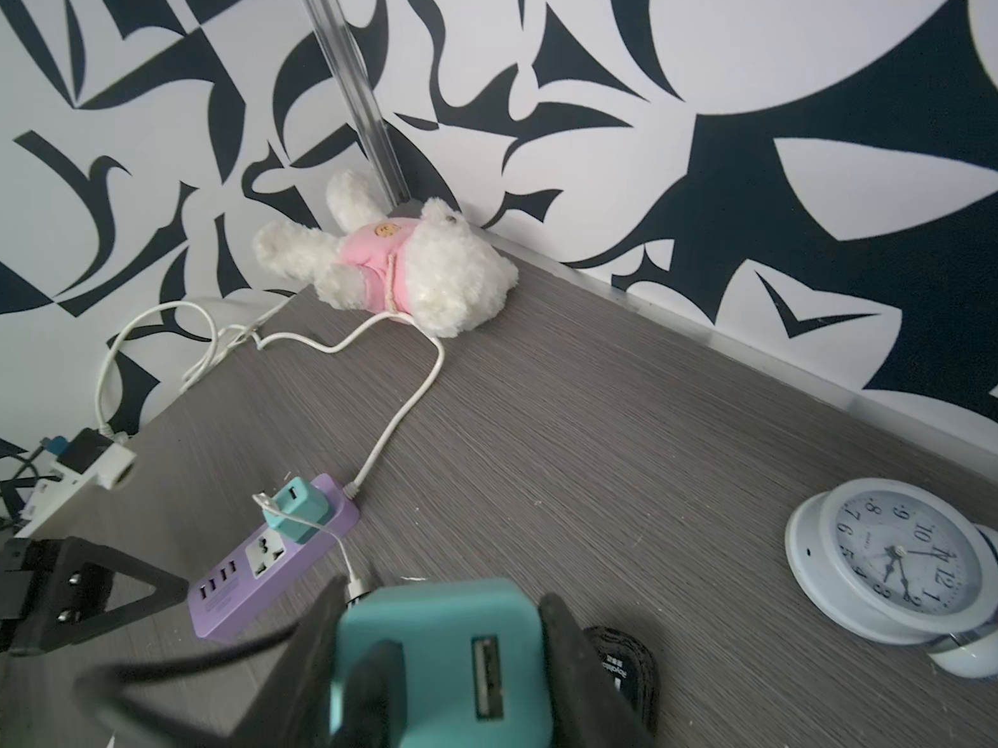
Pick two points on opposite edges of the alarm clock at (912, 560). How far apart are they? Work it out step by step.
Real span ≈ 8.8 cm
Opposite edges: (880, 642), (938, 498)
Span in pixels = √((938 − 880)² + (642 − 498)²) = 155 px
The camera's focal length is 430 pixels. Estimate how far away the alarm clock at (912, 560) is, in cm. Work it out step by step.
Distance from the camera = focal length × real span ÷ span in pixels = 430 × 8.8 ÷ 155 = 24.4 cm
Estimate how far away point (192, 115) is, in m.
0.51
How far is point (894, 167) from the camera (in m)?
0.27
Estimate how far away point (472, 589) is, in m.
0.08
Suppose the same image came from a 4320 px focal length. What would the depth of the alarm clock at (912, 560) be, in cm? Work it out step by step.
Distance from the camera = focal length × real span ÷ span in pixels = 4320 × 8.8 ÷ 155 = 245.3 cm
